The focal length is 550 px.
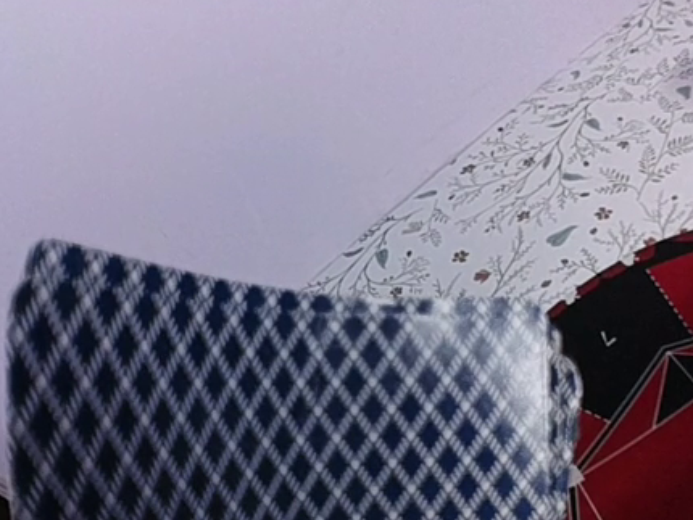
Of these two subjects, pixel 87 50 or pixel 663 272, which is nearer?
pixel 663 272

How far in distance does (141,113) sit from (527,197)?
38.5 centimetres

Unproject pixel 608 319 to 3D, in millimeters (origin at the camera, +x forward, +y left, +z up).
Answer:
(379, -197, -44)

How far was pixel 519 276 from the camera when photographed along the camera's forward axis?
0.461 meters

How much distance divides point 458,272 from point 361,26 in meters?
0.278

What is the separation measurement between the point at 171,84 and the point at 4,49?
164 mm

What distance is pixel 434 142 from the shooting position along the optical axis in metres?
0.637

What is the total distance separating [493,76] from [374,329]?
656 mm

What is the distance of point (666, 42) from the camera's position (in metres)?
0.607

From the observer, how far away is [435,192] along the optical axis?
2.035 ft

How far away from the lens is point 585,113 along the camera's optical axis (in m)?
0.583

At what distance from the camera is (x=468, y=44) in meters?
0.611

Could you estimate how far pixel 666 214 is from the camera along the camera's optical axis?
420 mm

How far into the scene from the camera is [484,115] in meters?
0.658

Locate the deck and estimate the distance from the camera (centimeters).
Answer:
[289, 469], 5.3 centimeters

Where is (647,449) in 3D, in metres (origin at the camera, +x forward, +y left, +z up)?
(0.294, -0.188, -0.118)

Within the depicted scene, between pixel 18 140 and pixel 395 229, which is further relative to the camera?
pixel 395 229

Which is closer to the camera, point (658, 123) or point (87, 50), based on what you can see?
point (87, 50)
